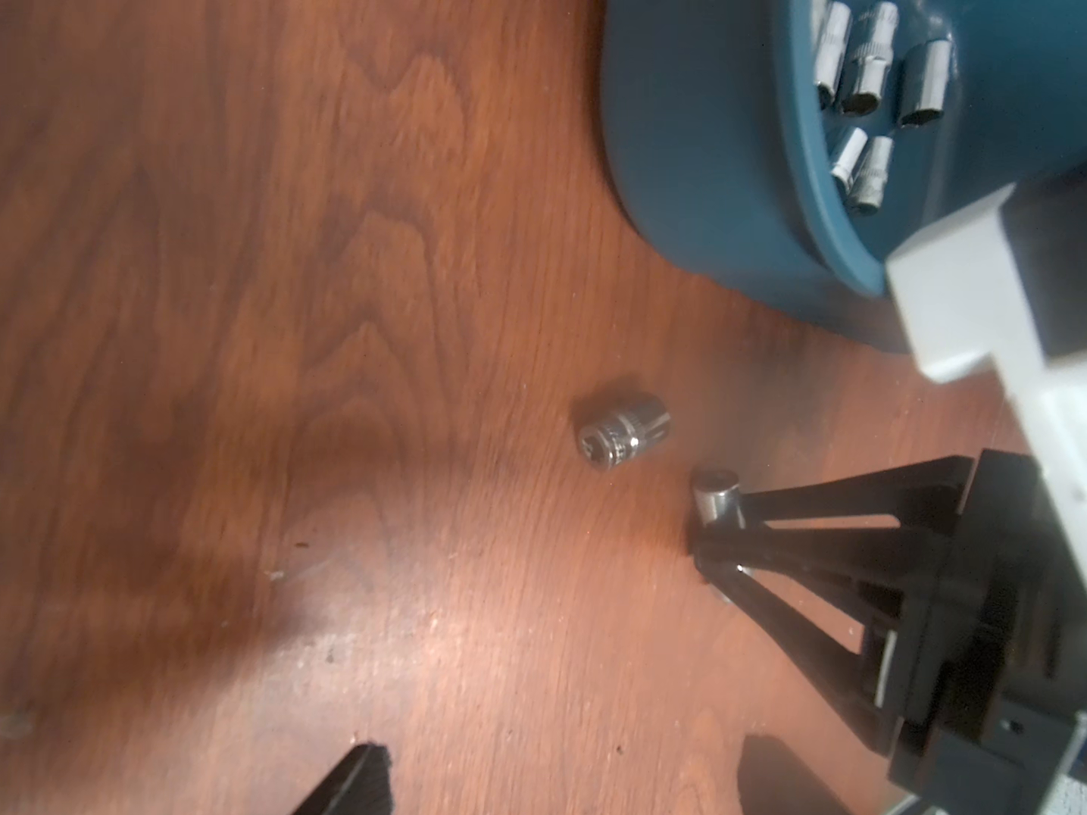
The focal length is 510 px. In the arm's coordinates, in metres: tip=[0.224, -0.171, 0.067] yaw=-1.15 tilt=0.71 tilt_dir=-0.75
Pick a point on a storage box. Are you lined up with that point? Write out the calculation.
Storage box: pixel (704, 173)
Where the gripper would land if lowered vertically: (444, 623)
Gap right in the picture ≈ 0.049 m
Gap up in the picture ≈ 0.104 m
Picture right, in the arm's axes = (cos(yaw), sin(yaw)) = (cos(-1.15), sin(-1.15)) = (0.408, -0.913)
Picture up, in the arm's axes = (-sin(yaw), cos(yaw)) = (0.913, 0.408)
Move = gap right × picture right + gap up × picture up = 0.049 × (0.408, -0.913) + 0.104 × (0.913, 0.408) = (0.115, -0.002) m
New position = tip + move = (0.224, -0.171) + (0.115, -0.002) = (0.339, -0.173) m
Distance to move = √(0.115² + (-0.002)²) = 0.115 m
Lined up (within 0.02 m)? 0.115 ≥ 0.02, so no
